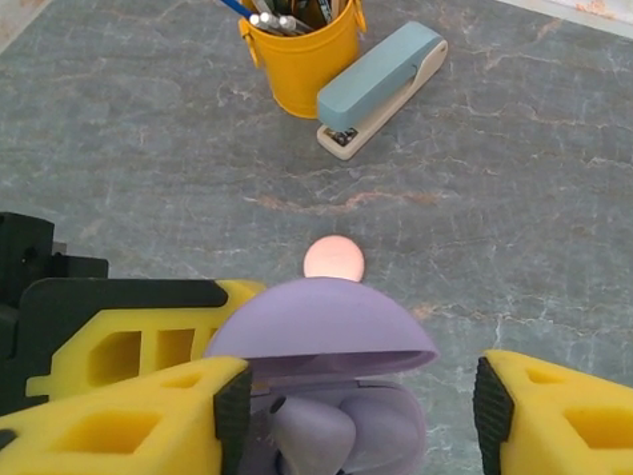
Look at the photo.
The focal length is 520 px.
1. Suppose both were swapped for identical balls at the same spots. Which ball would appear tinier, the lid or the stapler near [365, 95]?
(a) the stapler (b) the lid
a
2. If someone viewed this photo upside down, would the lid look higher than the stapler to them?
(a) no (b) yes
b
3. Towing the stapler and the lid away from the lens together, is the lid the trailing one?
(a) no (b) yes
b
